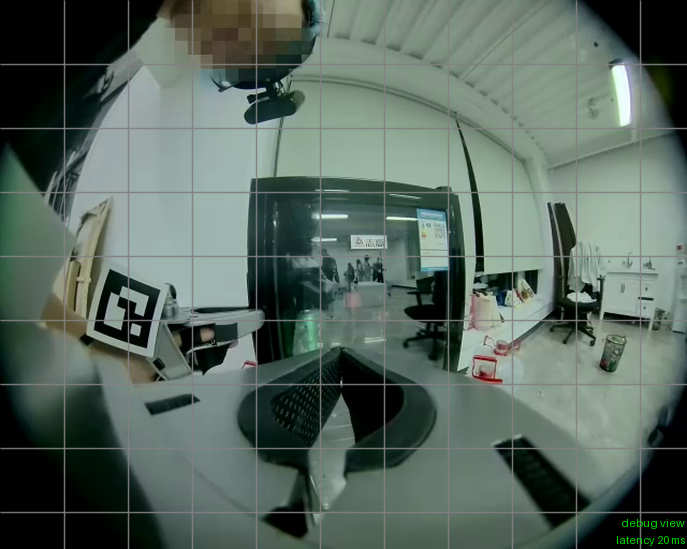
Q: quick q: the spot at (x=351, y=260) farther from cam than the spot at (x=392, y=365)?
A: yep
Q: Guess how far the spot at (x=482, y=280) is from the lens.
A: roughly 256.1 cm
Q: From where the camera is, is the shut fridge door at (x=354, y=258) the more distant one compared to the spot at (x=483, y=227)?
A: nope
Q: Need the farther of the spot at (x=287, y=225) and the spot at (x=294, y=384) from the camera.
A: the spot at (x=287, y=225)
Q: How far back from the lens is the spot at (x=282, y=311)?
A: roughly 22.7 cm
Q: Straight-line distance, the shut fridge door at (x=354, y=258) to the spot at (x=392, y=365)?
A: roughly 18.2 cm
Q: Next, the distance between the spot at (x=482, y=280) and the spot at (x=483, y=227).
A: roughly 186.3 cm
